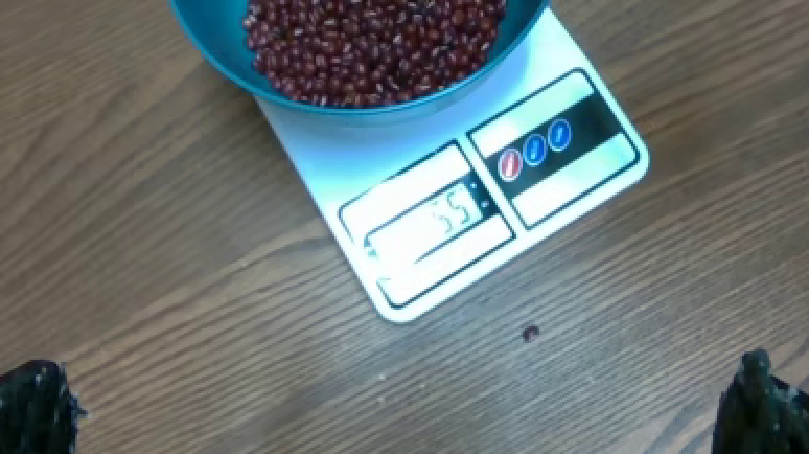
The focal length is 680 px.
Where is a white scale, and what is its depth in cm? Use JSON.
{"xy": [446, 189], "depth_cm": 32.7}
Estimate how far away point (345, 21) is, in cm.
31.0
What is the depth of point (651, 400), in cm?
31.3
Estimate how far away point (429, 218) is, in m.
0.325
